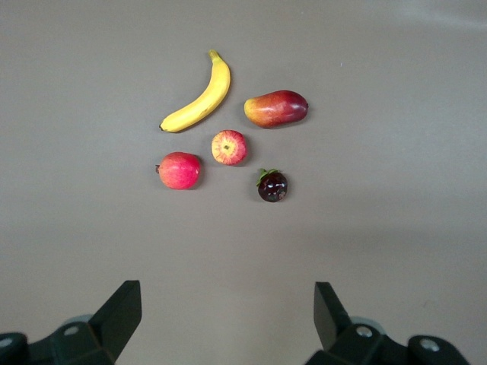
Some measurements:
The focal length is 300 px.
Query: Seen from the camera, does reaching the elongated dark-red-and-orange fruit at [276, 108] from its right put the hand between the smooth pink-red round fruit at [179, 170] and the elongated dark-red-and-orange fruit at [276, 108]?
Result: no
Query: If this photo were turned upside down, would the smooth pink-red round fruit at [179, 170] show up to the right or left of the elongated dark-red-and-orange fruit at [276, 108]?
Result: right
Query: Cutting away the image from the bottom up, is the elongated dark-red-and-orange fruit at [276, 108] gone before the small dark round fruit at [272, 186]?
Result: no
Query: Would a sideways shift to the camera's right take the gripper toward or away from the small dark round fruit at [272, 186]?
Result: toward
